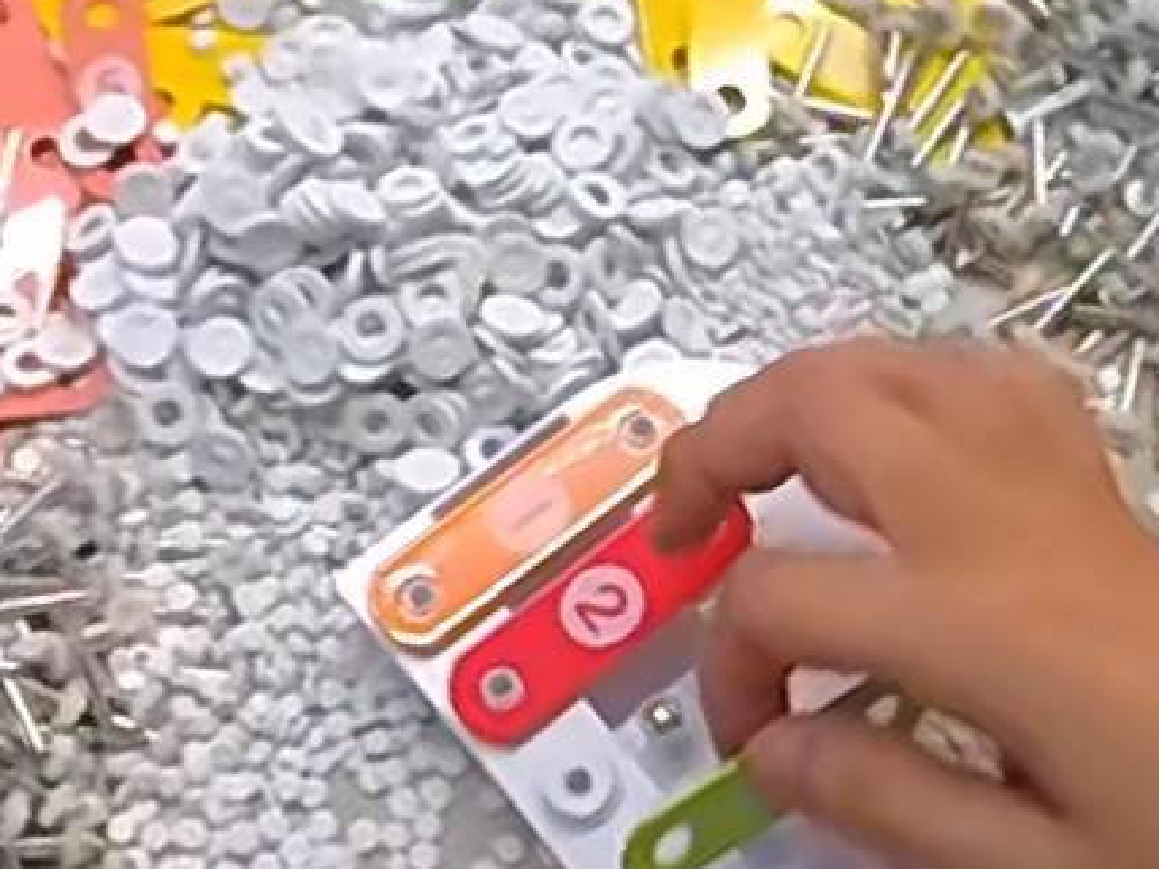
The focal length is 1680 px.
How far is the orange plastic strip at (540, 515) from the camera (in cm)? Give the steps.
Opposite edges: (371, 627), (670, 396)
Actual span: about 9.0 cm
Apparent span = sqrt((670 - 371)^2 + (627 - 396)^2) = 378 px
Distance = focal length * actual span / apparent span = 1680 * 9.0 / 378 = 40.0 cm
